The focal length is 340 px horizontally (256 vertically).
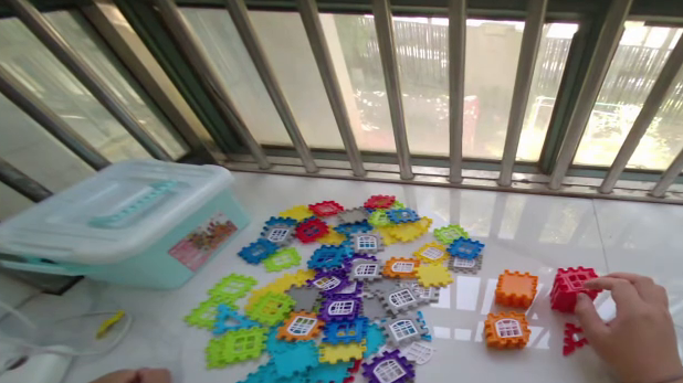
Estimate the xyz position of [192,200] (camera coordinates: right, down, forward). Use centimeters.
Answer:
(-18.6, 2.4, 56.3)

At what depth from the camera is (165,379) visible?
16.94 inches

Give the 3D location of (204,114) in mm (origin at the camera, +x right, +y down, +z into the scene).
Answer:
(-239, -180, 860)

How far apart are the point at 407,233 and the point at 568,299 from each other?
29.6 cm

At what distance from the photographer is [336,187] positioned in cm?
78.3

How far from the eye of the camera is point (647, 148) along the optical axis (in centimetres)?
373.8

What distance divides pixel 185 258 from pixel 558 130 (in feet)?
2.15

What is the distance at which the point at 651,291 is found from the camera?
265 mm

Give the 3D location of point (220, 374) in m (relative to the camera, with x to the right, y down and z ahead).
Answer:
(-0.142, 0.283, 0.419)

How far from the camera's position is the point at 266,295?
50.2 cm

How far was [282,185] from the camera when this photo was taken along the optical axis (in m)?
0.83

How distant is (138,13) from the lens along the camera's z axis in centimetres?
74.7

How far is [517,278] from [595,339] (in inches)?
5.59

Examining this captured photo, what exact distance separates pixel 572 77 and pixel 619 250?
1.643 feet

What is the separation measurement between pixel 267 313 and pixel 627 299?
44.5 cm

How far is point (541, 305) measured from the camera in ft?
1.28

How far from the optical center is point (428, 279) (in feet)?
1.53

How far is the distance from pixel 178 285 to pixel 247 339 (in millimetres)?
175
